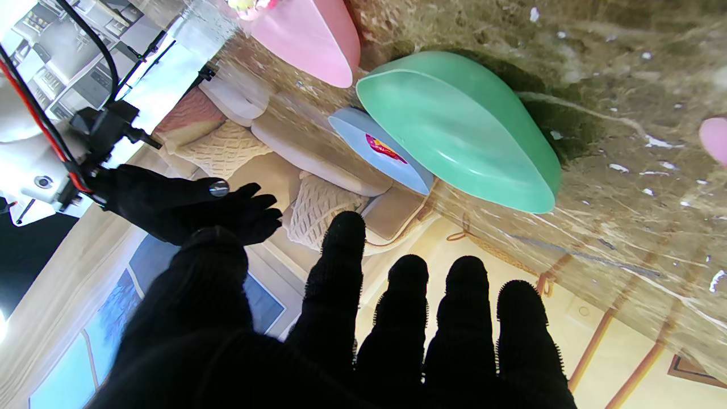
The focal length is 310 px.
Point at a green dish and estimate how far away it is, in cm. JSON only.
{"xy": [452, 114], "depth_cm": 20.0}
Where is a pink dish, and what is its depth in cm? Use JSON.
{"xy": [306, 32], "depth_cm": 21.7}
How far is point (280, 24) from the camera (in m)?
0.23
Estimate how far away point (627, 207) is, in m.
0.17
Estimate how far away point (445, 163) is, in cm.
26.1
